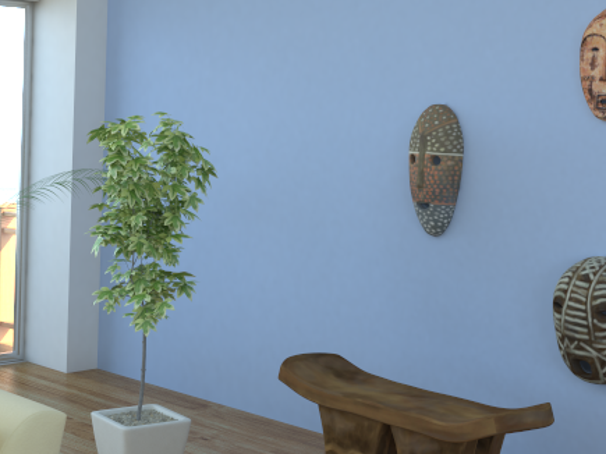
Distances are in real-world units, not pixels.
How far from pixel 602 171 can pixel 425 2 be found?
3.50ft

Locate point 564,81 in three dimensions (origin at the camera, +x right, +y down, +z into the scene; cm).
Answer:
(98, -54, 460)

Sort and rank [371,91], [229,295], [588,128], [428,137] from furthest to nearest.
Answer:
[229,295] → [371,91] → [428,137] → [588,128]

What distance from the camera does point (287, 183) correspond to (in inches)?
222

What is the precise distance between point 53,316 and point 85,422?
1170mm

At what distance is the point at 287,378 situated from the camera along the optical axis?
181 inches

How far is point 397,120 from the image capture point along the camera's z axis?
5.17 meters

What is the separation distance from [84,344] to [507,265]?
2.71 m

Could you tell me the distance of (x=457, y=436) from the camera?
406 cm

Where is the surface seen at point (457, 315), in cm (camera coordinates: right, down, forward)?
(62, 35, 500)

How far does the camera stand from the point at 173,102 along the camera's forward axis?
243 inches

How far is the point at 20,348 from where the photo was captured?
6.82 metres

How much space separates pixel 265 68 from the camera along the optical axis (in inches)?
225

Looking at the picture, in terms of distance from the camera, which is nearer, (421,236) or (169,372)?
(421,236)

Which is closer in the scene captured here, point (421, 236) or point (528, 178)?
point (528, 178)

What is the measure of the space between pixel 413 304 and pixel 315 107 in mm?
997

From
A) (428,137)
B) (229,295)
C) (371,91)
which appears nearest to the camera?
(428,137)

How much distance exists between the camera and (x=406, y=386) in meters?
4.57

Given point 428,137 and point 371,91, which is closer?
point 428,137

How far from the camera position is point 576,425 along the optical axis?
465cm

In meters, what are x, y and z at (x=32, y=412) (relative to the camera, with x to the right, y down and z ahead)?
(-0.69, 0.47, 3.18)

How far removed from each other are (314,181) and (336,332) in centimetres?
67

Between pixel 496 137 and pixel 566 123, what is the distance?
0.32m
